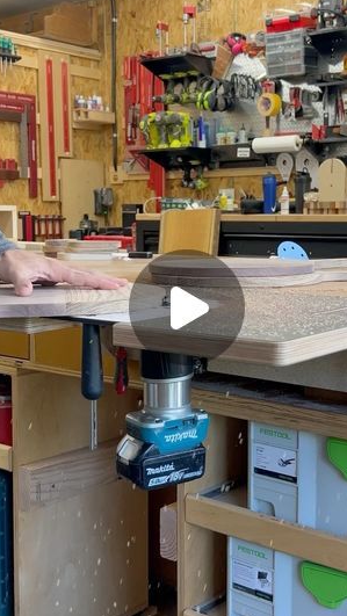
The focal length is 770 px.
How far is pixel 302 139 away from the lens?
184 inches

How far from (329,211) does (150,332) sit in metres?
2.58

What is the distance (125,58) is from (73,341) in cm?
485

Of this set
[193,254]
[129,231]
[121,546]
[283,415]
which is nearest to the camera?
[283,415]

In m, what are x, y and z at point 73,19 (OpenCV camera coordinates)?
(-0.82, -2.37, 6.30)

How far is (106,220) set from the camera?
660 centimetres

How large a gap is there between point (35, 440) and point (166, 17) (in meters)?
4.75

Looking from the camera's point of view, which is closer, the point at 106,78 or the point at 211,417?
the point at 211,417

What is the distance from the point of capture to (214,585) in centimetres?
164

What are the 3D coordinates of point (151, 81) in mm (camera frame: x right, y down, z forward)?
(-168, -1727, 5866)

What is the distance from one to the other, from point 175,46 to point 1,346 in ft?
14.3

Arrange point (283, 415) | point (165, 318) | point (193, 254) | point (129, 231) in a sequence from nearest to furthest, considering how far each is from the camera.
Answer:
point (165, 318) → point (283, 415) → point (193, 254) → point (129, 231)

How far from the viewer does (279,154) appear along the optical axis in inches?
194

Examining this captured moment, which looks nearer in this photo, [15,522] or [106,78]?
[15,522]

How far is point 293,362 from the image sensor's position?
70 cm

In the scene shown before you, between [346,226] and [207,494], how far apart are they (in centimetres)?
163

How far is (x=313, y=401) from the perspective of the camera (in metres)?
1.41

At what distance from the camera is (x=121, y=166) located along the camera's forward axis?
252 inches

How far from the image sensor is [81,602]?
2.16 m

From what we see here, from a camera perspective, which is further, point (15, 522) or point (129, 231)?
point (129, 231)

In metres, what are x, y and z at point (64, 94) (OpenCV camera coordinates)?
(-0.88, -1.72, 6.22)

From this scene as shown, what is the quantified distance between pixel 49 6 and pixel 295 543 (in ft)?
20.3

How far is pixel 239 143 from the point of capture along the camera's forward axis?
17.0ft
